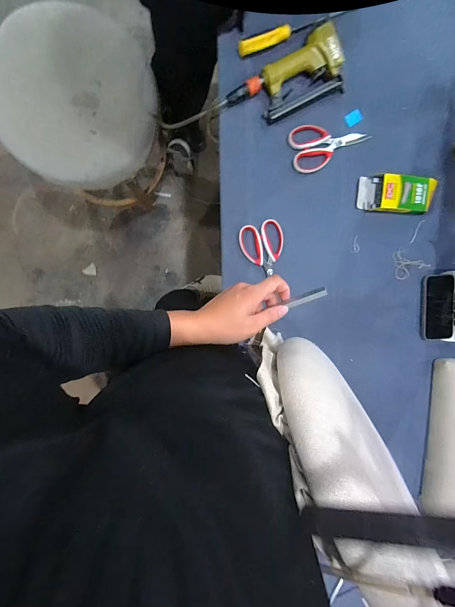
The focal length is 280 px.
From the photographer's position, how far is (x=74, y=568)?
241 millimetres

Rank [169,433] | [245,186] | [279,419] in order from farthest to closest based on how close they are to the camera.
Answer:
1. [245,186]
2. [279,419]
3. [169,433]

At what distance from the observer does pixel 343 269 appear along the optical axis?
684 mm

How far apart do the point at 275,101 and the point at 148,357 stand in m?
0.60

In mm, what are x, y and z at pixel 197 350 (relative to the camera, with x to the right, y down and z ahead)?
(-42, 66, 400)

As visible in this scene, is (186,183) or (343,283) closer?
(343,283)

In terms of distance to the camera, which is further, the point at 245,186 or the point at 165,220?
the point at 165,220

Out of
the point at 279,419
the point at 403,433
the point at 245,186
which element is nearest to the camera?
the point at 279,419

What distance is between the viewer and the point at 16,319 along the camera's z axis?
0.29 metres

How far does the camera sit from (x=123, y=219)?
1.35 m

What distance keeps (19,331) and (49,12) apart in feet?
2.76

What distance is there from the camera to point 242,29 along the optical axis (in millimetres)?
597

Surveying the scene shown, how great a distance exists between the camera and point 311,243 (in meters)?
0.68

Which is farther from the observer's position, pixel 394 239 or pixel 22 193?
pixel 22 193

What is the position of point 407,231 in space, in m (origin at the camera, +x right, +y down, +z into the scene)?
(0.445, -0.178, 0.697)

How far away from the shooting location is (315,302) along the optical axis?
681mm

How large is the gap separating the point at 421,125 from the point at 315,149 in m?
0.26

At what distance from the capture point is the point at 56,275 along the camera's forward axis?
1351mm

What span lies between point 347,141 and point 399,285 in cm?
36.0

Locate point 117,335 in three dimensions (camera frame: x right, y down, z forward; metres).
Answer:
(-0.135, 0.039, 0.346)

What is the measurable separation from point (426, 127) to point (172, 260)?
106.3 centimetres

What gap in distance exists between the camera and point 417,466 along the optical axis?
2.383ft

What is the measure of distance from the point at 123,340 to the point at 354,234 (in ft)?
1.92
